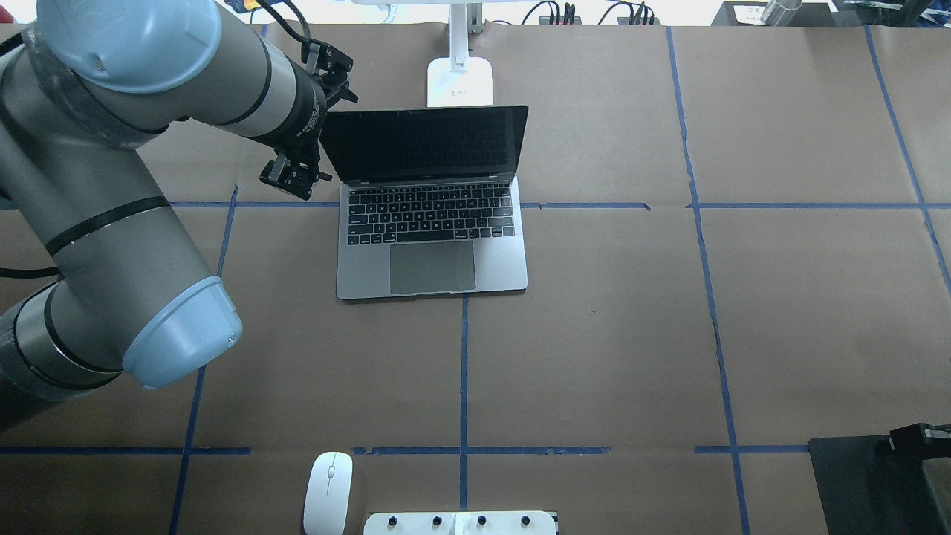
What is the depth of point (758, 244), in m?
0.88
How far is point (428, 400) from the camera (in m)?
0.78
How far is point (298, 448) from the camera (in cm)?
76.0
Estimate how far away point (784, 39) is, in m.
1.03
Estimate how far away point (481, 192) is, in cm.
89.8
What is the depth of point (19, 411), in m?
0.37
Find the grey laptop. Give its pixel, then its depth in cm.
(426, 200), 89.3 cm
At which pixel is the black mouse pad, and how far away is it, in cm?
(872, 484), 74.4 cm
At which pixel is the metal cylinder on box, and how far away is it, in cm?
(776, 13), 107.7 cm
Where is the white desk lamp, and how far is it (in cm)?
(461, 79), 96.8 cm
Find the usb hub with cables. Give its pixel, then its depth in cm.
(568, 17), 112.8 cm
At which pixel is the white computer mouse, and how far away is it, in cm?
(328, 495), 71.0 cm
